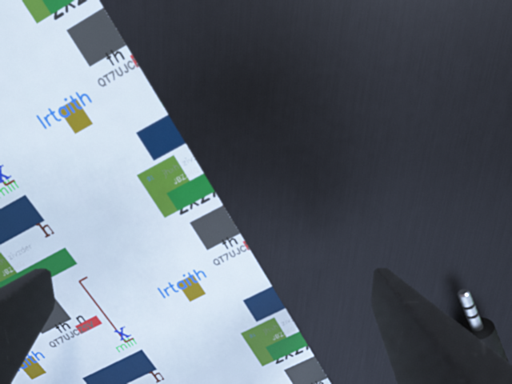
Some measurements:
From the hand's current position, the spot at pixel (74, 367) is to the left.
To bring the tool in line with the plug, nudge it right.
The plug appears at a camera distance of 13.6 centimetres.
